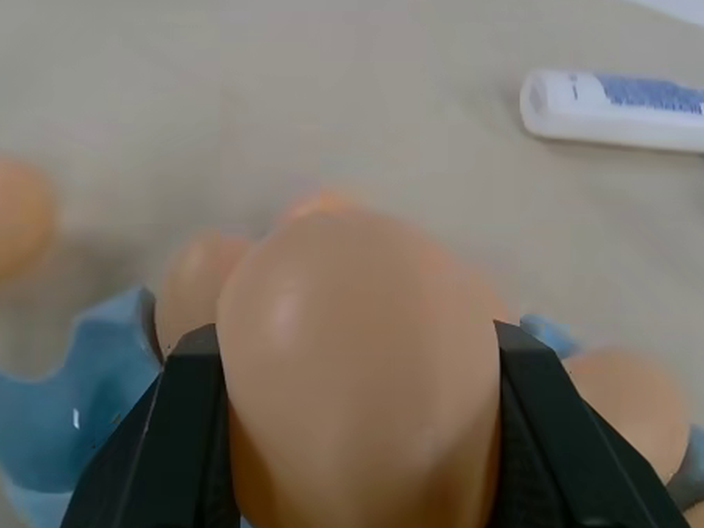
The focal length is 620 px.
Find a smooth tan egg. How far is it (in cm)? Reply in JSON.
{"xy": [356, 330], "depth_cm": 6.9}
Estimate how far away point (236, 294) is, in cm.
7.7
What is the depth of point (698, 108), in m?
0.358
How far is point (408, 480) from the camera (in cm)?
6.6
